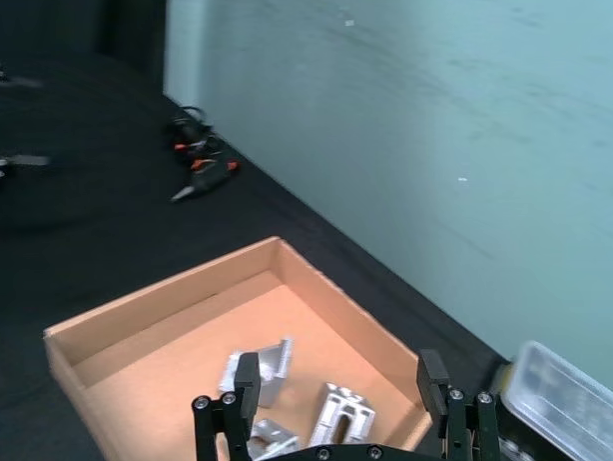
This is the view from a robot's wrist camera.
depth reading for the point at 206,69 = 101.9cm
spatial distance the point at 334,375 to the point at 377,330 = 5.1cm
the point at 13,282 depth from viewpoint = 30.3cm
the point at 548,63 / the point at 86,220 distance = 60.1cm
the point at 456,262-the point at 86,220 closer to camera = The point at 86,220
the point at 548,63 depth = 52.5cm
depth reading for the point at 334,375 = 32.2cm
